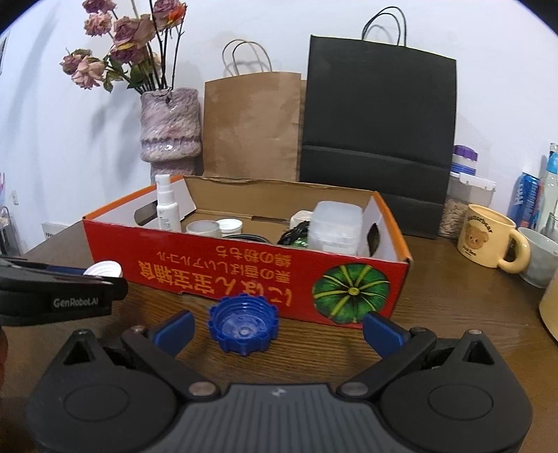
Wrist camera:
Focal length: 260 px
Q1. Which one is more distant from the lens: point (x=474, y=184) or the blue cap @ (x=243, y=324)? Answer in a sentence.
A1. Between the blue cap @ (x=243, y=324) and point (x=474, y=184), the one that lies farther from the camera is point (x=474, y=184).

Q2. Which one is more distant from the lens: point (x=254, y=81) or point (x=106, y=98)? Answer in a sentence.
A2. Between point (x=106, y=98) and point (x=254, y=81), the one that lies farther from the camera is point (x=106, y=98).

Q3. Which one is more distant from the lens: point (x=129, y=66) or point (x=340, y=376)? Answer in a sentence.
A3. Between point (x=340, y=376) and point (x=129, y=66), the one that lies farther from the camera is point (x=129, y=66).

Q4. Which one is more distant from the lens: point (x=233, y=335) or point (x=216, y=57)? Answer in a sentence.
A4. Between point (x=216, y=57) and point (x=233, y=335), the one that lies farther from the camera is point (x=216, y=57).

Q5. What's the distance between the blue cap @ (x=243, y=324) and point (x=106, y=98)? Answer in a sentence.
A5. The vector from the blue cap @ (x=243, y=324) to point (x=106, y=98) has a length of 0.779 metres.

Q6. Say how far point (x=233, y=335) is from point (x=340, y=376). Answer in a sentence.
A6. The estimated distance from point (x=340, y=376) to point (x=233, y=335) is 0.084 metres.

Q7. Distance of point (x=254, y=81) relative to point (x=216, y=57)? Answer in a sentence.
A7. The distance of point (x=216, y=57) from point (x=254, y=81) is about 0.149 metres.

